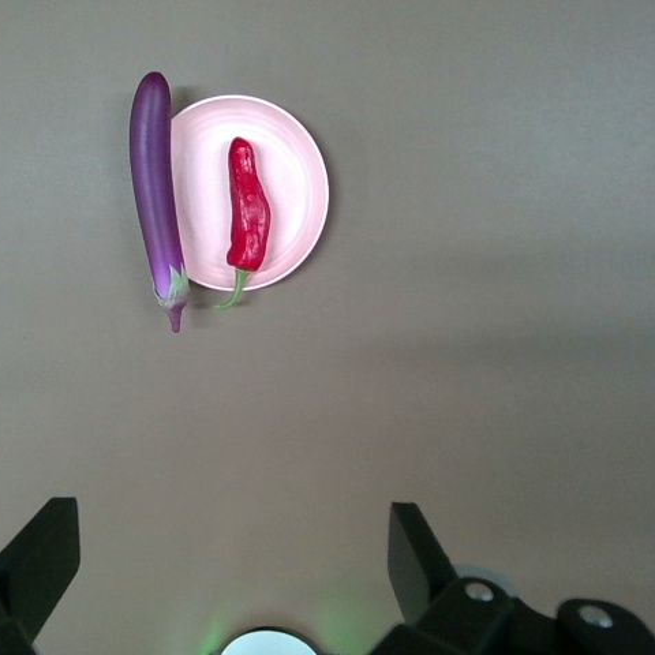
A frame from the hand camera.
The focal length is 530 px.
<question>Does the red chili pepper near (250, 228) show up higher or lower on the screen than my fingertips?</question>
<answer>The red chili pepper near (250, 228) is higher in the image.</answer>
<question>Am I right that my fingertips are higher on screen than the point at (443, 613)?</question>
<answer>Yes.</answer>
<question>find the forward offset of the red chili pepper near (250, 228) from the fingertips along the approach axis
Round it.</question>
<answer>About 40 centimeters, forward only.</answer>
